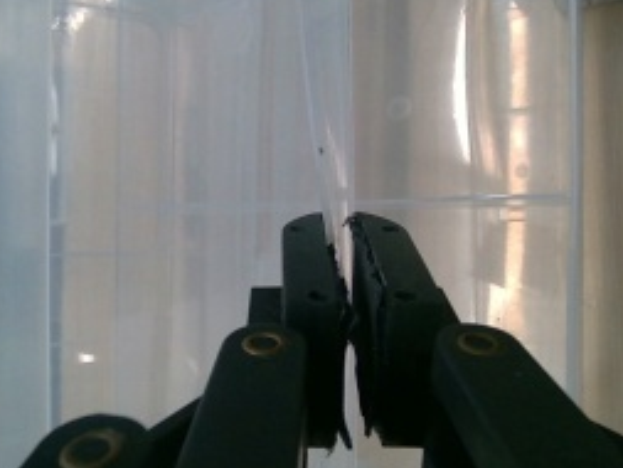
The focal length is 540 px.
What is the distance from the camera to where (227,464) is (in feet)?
0.175

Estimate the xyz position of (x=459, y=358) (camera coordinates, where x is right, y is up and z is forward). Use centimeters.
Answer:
(1.9, -1.6, 7.2)

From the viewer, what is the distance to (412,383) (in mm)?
82

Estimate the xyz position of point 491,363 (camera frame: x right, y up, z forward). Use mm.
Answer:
(23, -17, 71)

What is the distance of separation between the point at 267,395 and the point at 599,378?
0.810 feet

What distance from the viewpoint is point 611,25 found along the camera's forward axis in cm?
25.4

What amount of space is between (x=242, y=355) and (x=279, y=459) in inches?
0.74

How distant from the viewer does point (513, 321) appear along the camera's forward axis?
0.264m

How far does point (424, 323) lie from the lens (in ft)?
0.266

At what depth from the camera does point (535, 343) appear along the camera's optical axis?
26.3cm

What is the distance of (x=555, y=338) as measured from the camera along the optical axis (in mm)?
259

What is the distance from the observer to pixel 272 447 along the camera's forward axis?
2.21 inches

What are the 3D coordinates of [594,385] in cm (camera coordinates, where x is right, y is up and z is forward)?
(13.5, -7.2, 26.1)

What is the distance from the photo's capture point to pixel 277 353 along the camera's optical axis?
7.2 centimetres
